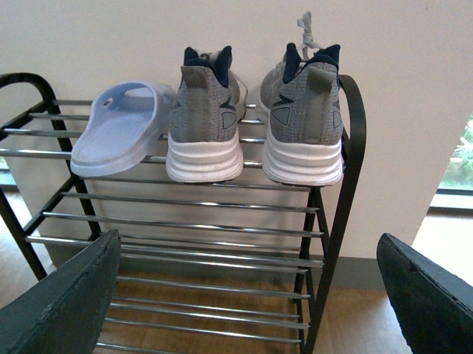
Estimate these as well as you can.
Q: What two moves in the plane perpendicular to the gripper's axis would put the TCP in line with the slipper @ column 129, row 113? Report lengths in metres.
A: left: 0.146, then down: 0.082
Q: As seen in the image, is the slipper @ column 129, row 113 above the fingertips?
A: yes
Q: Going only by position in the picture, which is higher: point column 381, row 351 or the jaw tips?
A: the jaw tips
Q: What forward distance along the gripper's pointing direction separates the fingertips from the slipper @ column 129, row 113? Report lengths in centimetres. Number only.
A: 35.3
